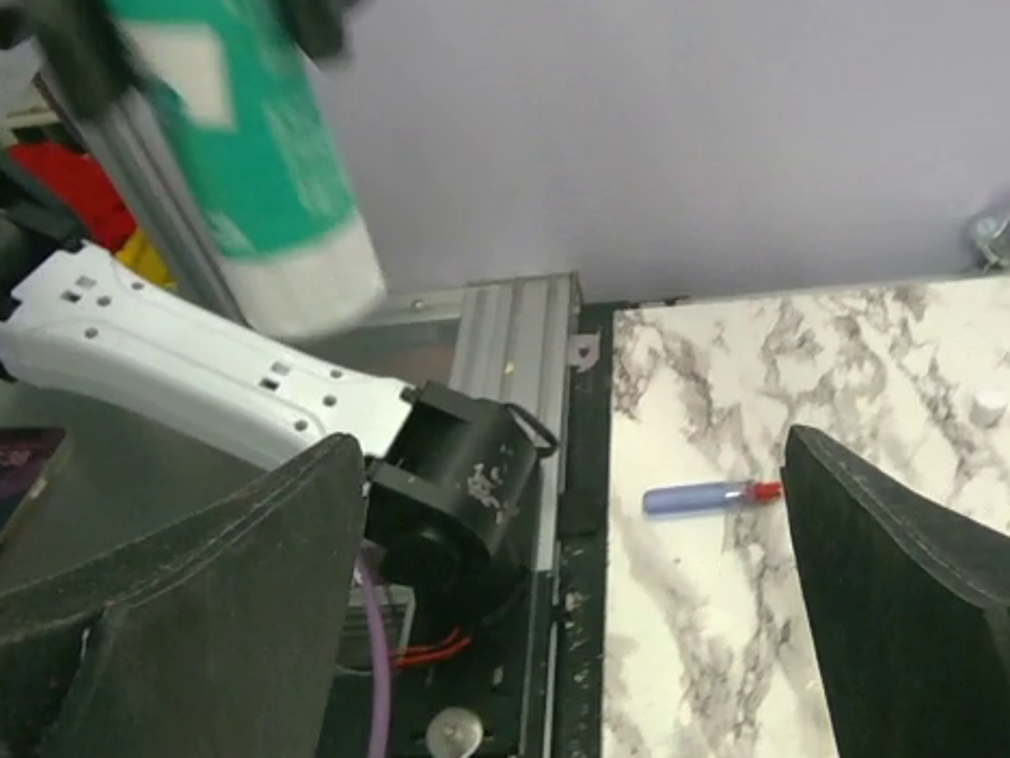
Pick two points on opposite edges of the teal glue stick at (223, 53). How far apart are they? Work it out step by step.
Physical size ~ 1.6 cm
Edges: (145, 89), (281, 27)
Size in pixels = sqrt((281 - 145)**2 + (89 - 27)**2) = 149 px
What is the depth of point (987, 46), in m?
0.57
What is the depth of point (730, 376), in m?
0.61
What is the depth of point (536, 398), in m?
0.62
